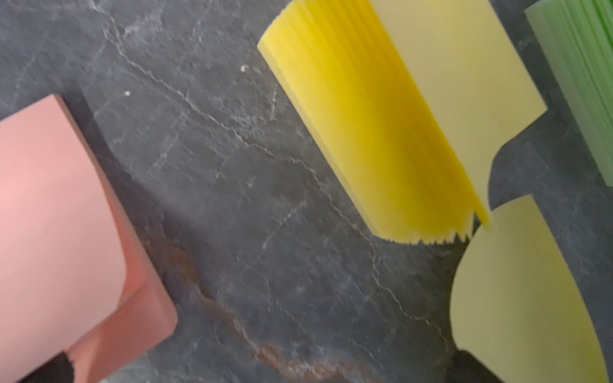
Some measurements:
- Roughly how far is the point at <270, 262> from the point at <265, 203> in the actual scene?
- 1.9cm
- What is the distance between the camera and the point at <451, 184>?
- 11.5cm
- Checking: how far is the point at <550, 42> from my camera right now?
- 16.0cm
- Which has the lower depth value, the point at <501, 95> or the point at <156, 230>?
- the point at <156, 230>
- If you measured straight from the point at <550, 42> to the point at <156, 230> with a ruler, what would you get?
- 16.4cm
